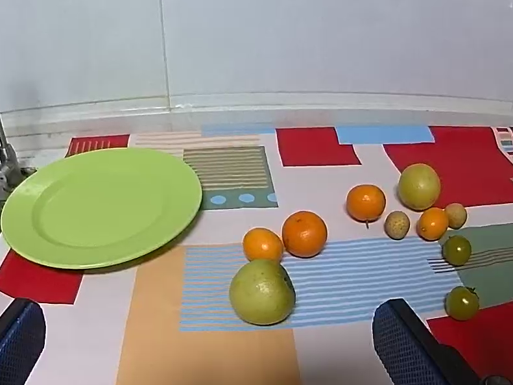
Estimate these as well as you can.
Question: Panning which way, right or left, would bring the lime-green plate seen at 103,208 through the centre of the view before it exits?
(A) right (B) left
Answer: B

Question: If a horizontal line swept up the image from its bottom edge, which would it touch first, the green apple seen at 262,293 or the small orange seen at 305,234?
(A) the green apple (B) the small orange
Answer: A

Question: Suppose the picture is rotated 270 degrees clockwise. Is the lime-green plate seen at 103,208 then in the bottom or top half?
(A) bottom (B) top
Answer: A

